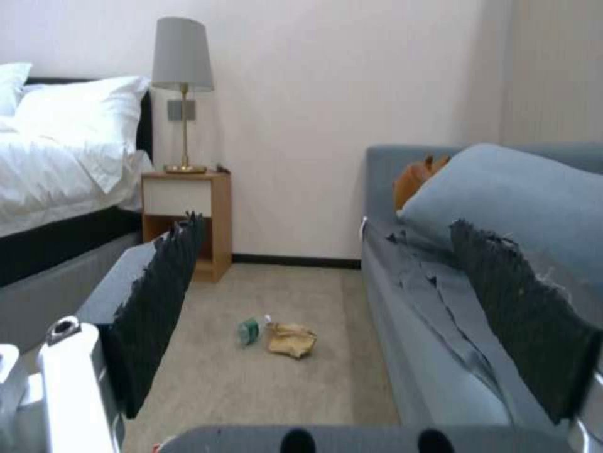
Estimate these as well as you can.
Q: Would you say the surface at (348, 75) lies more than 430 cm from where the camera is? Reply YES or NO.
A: NO
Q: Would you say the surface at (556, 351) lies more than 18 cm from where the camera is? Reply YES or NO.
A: NO
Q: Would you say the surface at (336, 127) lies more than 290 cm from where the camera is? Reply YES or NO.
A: NO
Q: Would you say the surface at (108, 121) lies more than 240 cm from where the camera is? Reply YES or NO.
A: NO
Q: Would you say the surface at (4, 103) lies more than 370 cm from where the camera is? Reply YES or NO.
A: NO
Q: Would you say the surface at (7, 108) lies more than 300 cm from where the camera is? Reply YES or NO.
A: NO
